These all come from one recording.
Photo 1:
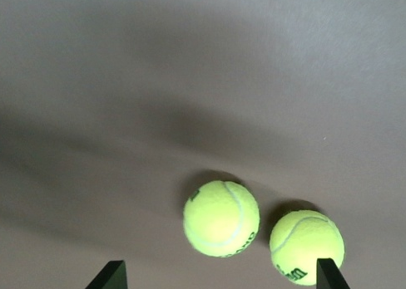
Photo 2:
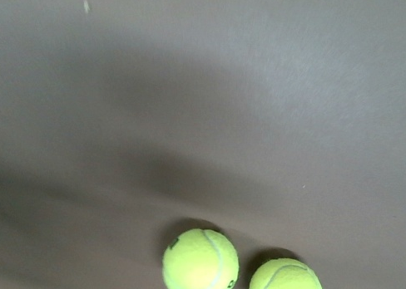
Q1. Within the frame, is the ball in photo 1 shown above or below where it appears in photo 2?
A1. above

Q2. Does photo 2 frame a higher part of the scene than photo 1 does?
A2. yes

